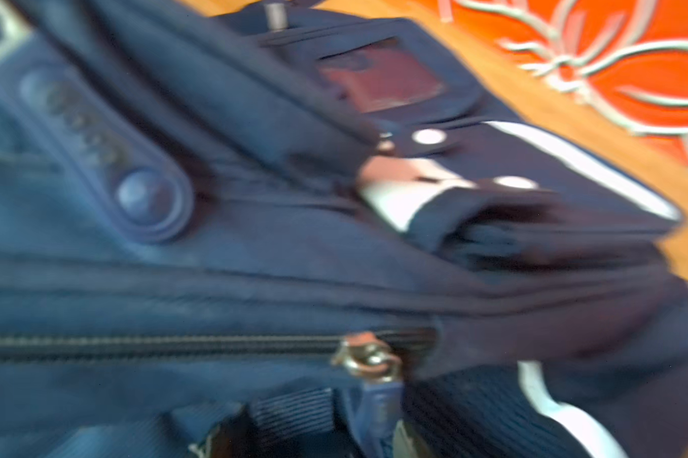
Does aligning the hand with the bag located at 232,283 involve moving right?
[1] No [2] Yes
1
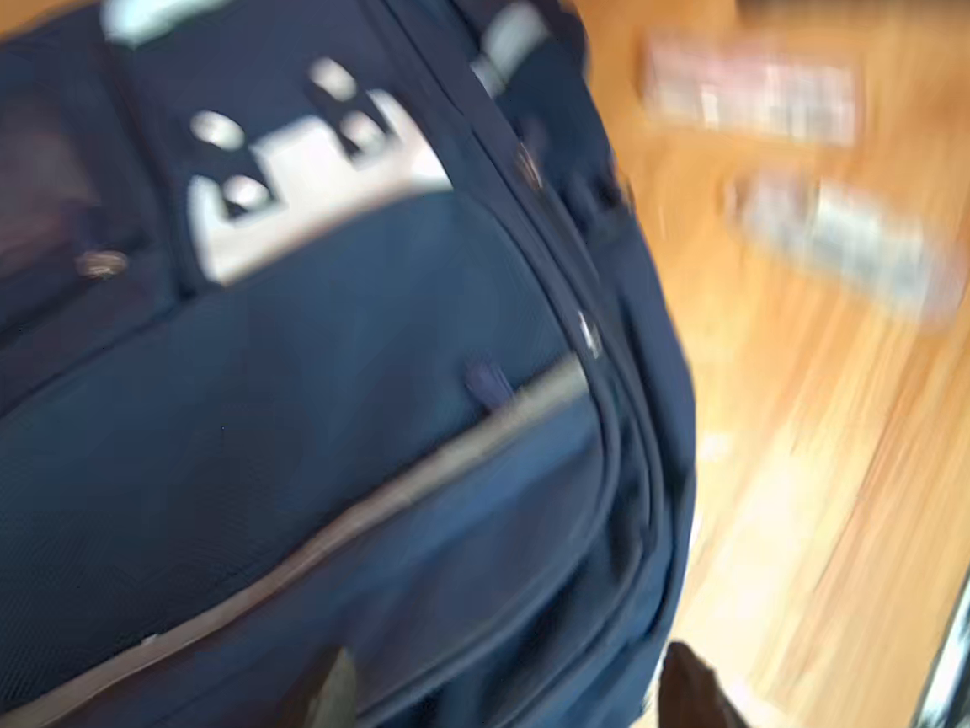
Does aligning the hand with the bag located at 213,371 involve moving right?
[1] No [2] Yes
1
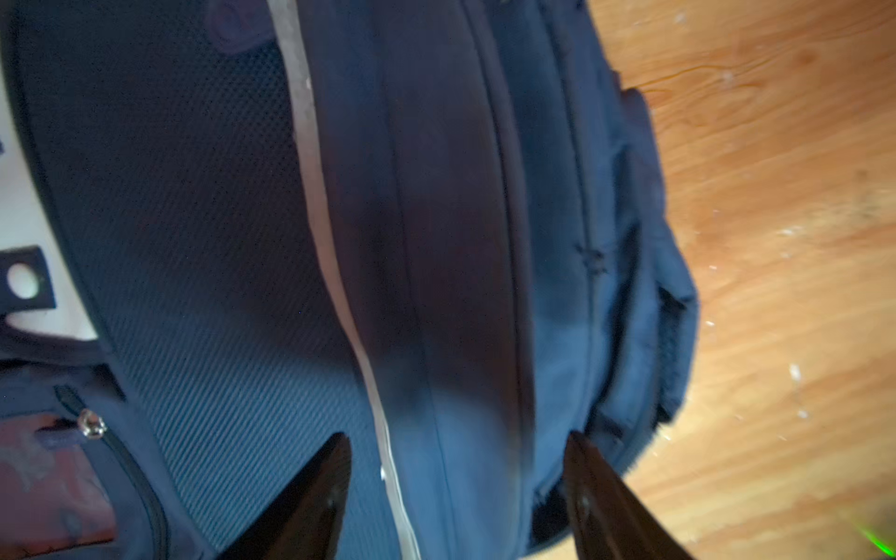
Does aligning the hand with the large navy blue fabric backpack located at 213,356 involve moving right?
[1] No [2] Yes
1
